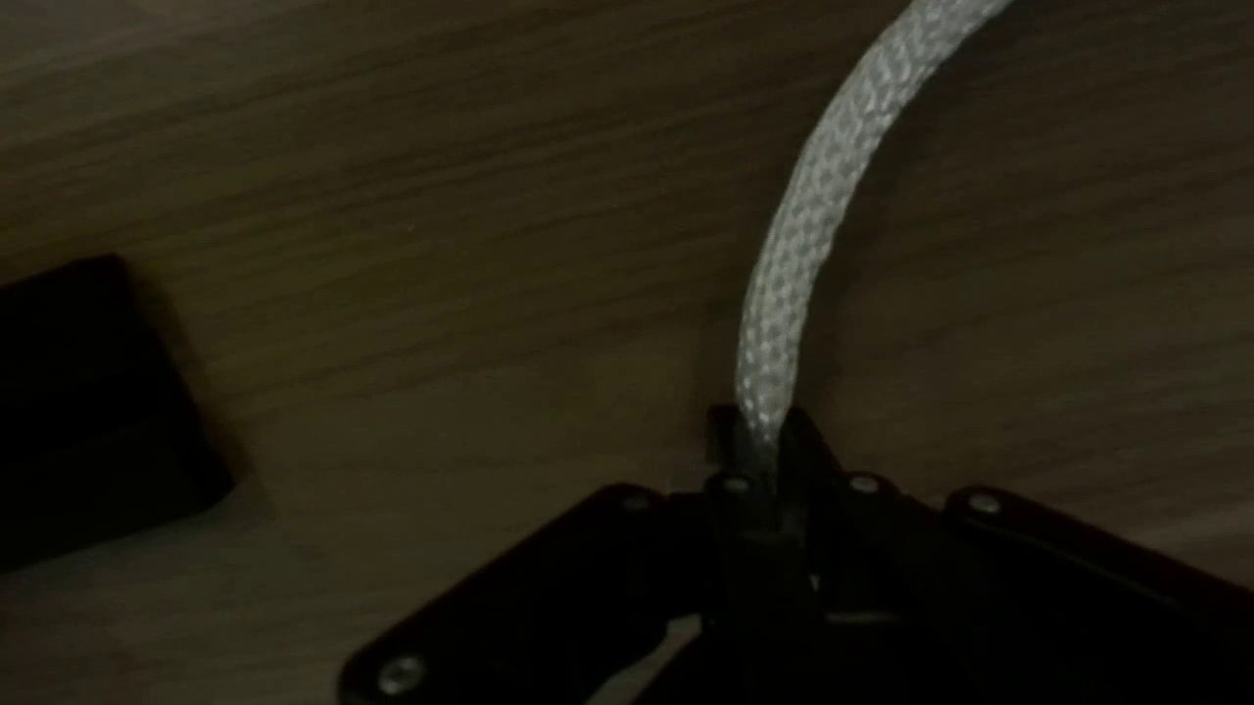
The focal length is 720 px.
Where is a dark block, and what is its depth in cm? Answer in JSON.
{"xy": [88, 411], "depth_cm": 17.4}
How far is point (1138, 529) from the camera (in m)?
0.198
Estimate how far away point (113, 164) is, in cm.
17.0
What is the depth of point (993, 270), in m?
0.177
